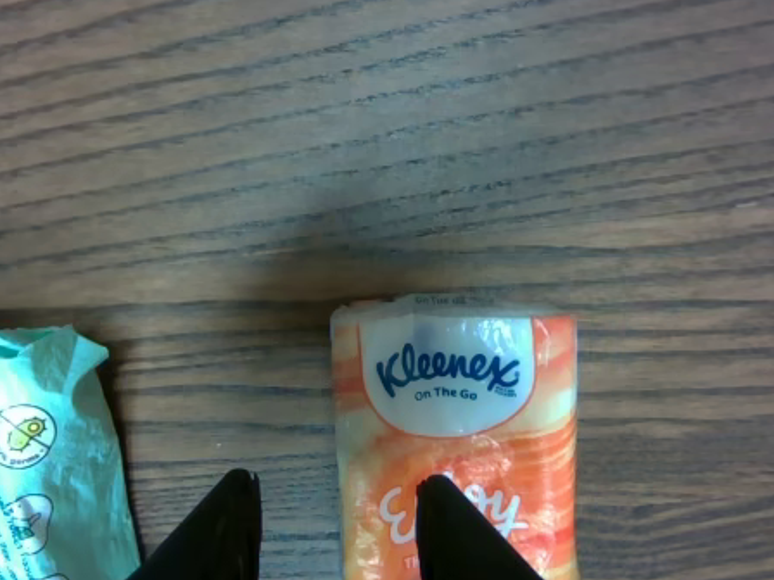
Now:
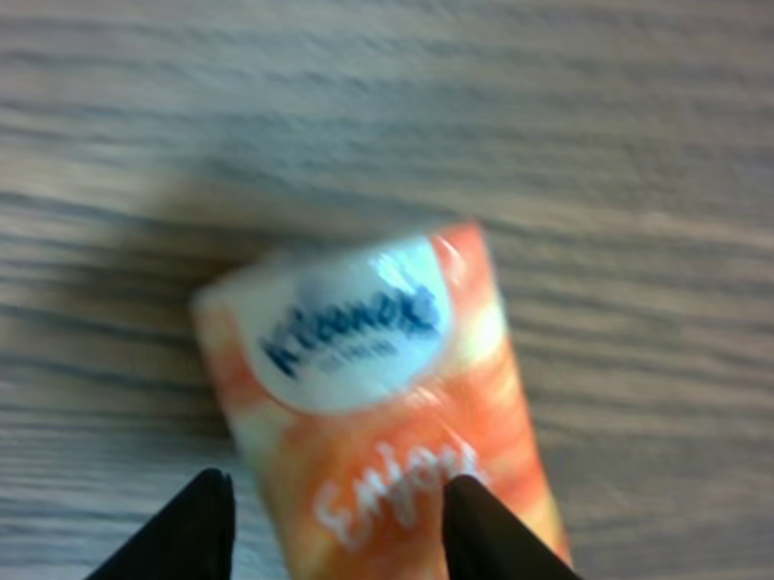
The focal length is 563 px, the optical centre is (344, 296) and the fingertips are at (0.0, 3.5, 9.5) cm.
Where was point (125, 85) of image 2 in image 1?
[265, 202]
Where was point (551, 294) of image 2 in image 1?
[655, 301]
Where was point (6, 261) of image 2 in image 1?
[204, 352]
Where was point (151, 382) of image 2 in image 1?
[322, 427]
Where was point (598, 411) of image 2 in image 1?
[722, 399]
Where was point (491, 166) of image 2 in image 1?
[574, 199]
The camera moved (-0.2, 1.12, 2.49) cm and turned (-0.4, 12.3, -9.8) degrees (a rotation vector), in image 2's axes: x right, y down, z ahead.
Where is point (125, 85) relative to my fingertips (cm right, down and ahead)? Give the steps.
Same point in image 1: (265, 202)
Lens distortion: small
Corrected for the turn = (265, 202) rotated by (0.4, -12.3, 9.8) degrees = (155, 169)
Shift in y = 169 − 85 = 84 px
Pixels from centre = 169 − 296 = -127 px
Depth = (focal length × move down − pixels from centre × move ahead) ÷ shift = (563 × 1.12 − (-127) × 2.49) ÷ 84 = (630.56 − (-316.23)) ÷ 84 = 946.79 ÷ 84 = 11.3 cm
Right of the camera = (x − centre x) × depth ÷ focal length = (125 − 344) × 11.3 ÷ 563 = -4.4 cm
Down from the camera = (y − centre y) × depth ÷ focal length = (85 − 296) × 11.3 ÷ 563 = -4.2 cm
Offset = (right, down, depth) − fingertips = (-4.4, -4.2, 11.3) − (0.0, 3.5, 9.5) = (-4.4, -7.7, 1.8) cm
Between the fingers? no
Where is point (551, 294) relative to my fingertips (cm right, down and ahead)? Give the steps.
Same point in image 1: (655, 301)
Lens distortion: small
Corrected for the turn = (655, 301) rotated by (0.4, -12.3, 9.8) degrees = (508, 335)
Shift in x = 508 − 551 = -43 px
Pixels from centre = 508 − 344 = 164 px
Depth = (focal length × move right − pixels from centre × move ahead) ÷ shift = (563 × (-0.2) − 164 × 2.49) ÷ (-43) = (-112.6 − 408.36) ÷ (-43) = -520.96 ÷ (-43) = 12.1 cm
Right of the camera = (x − centre x) × depth ÷ focal length = (551 − 344) × 12.1 ÷ 563 = 4.4 cm
Down from the camera = (y − centre y) × depth ÷ focal length = (294 − 296) × 12.1 ÷ 563 = 0.0 cm
Offset = (right, down, depth) − fingertips = (4.4, 0.0, 12.1) − (0.0, 3.5, 9.5) = (4.4, -3.5, 2.6) cm
Between the fingers? no
